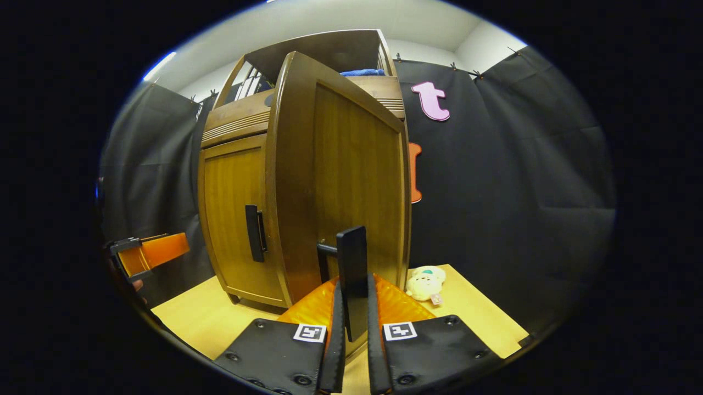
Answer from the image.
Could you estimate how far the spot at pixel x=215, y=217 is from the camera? Looking through the camera, the spot at pixel x=215, y=217 is about 38.1 centimeters away.
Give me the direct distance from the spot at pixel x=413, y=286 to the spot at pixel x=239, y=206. The Euclidean distance from the spot at pixel x=413, y=286 to the spot at pixel x=239, y=206 measures 64.2 centimeters.
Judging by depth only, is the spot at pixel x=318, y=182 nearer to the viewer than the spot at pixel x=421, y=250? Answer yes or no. Yes
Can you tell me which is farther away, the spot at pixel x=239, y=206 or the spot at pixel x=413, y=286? Of the spot at pixel x=239, y=206 and the spot at pixel x=413, y=286, the more remote from the camera is the spot at pixel x=413, y=286.
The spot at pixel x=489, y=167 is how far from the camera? In this image, the depth of the spot at pixel x=489, y=167 is roughly 72.3 centimeters.
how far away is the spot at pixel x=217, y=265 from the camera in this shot The distance from the camera to the spot at pixel x=217, y=265 is 40.3 centimeters.
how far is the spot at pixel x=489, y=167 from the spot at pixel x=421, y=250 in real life A straight line from the spot at pixel x=421, y=250 to the spot at pixel x=489, y=167 would be 63.4 centimeters long.
